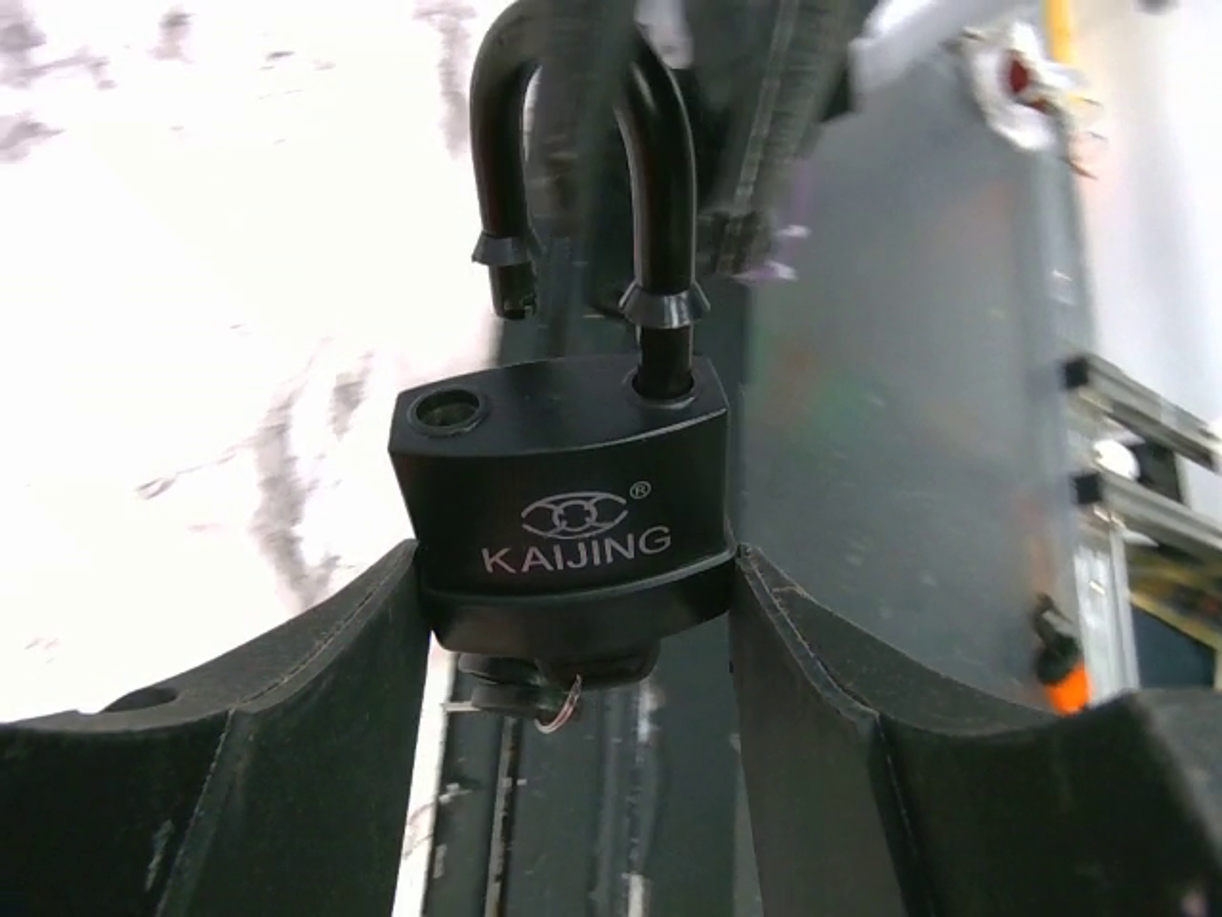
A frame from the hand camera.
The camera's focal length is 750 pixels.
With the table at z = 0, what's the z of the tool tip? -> 183 millimetres
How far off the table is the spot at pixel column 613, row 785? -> 0 millimetres
